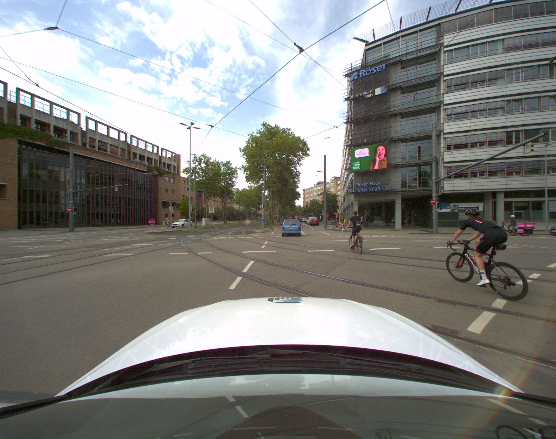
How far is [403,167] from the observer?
26637mm

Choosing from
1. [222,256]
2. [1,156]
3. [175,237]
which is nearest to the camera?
[222,256]

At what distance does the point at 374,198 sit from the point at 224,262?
83.1 ft

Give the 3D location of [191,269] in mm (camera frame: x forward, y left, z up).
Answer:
(6423, 2784, -1570)

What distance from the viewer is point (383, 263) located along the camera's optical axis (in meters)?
7.16

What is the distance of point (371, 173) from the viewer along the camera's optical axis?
28.0 metres

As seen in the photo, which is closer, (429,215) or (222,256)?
(222,256)

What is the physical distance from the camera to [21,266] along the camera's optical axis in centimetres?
718

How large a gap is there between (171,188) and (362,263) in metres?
60.7

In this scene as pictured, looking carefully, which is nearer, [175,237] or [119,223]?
[175,237]

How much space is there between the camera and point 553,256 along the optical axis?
7.67 meters

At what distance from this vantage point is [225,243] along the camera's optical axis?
13329 millimetres

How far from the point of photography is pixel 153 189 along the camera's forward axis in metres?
51.0

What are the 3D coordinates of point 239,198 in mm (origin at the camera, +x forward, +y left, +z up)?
(65078, 13342, 6115)

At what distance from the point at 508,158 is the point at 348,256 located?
2690 centimetres

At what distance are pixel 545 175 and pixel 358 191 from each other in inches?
694

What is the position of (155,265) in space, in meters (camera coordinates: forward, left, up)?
(7.09, 4.32, -1.57)

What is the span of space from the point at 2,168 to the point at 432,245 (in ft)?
162

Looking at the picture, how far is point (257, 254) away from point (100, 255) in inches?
275

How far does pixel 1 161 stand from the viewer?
27922 mm

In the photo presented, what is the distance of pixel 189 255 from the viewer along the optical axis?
9.11 metres

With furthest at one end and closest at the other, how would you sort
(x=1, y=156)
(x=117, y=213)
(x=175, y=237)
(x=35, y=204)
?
(x=117, y=213)
(x=35, y=204)
(x=1, y=156)
(x=175, y=237)

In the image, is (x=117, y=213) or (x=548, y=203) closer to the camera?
(x=548, y=203)
